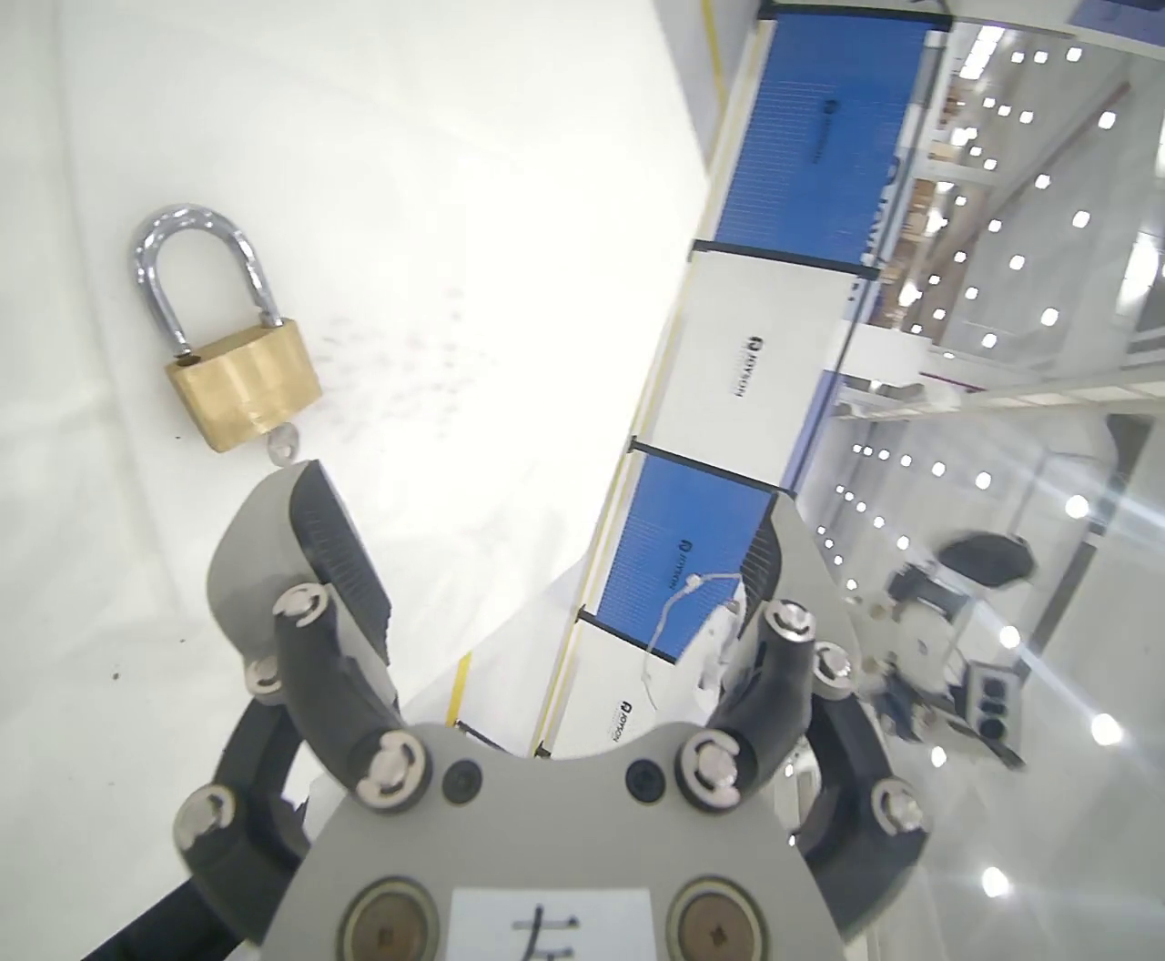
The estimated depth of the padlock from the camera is 150 millimeters.
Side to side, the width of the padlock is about 37 millimeters.
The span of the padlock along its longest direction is 76 millimeters.
